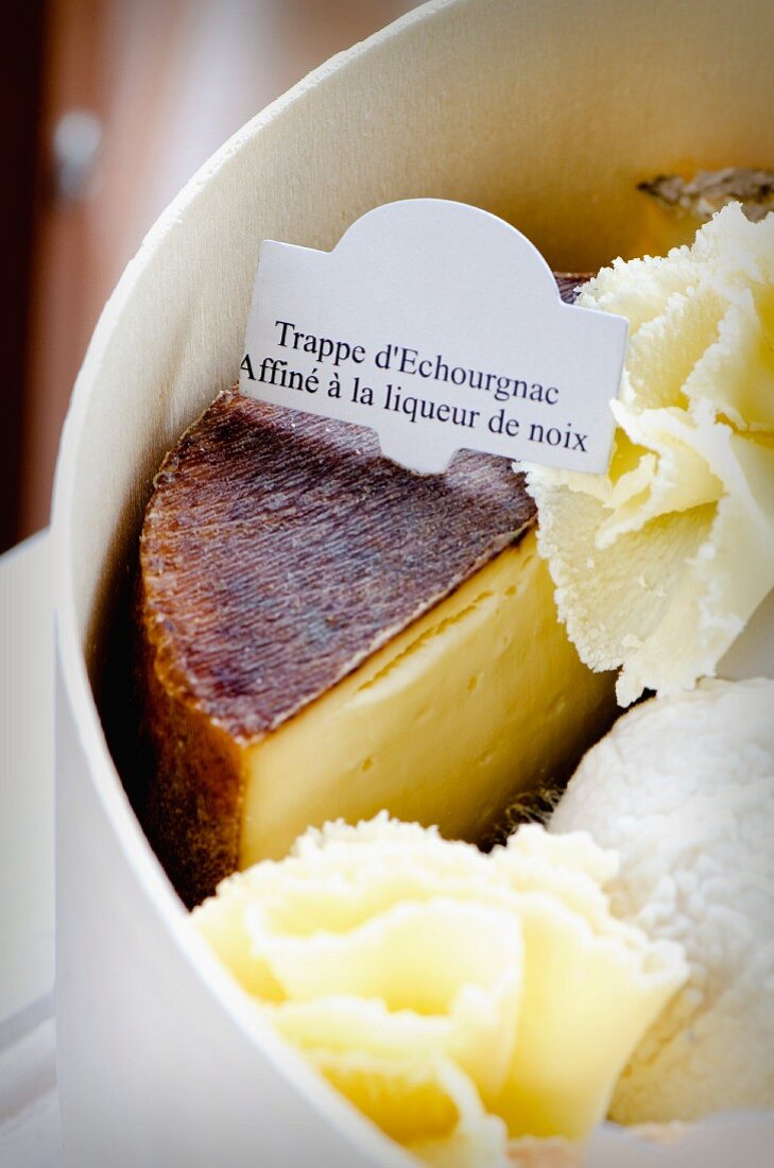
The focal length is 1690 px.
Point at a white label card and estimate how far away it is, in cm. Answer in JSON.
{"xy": [436, 339], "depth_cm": 23.5}
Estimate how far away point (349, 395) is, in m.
0.24
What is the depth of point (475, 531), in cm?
24.1
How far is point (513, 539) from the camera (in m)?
0.24
